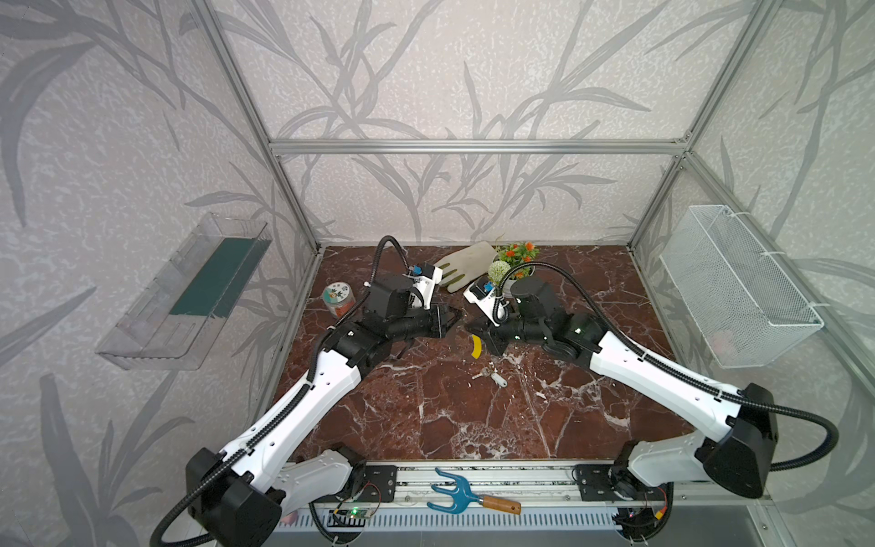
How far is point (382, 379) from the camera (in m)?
0.91
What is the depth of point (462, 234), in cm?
125.8
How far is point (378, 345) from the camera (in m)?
0.53
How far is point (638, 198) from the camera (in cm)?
114.3
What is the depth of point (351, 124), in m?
0.94
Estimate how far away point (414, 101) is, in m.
0.90
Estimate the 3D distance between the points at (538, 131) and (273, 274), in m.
0.90
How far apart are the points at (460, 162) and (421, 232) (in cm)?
32.3
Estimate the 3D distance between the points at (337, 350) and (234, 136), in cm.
69.9
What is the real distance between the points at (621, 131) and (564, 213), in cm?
31.6
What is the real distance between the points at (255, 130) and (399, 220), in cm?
48.7
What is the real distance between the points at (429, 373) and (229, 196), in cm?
68.4
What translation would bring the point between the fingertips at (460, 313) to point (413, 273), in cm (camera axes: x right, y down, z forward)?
-9.3, -8.6, -6.7
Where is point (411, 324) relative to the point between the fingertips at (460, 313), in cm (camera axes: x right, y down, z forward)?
-9.1, 0.7, -11.5
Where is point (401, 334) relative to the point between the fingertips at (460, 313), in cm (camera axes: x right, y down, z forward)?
-10.6, 2.4, -12.7
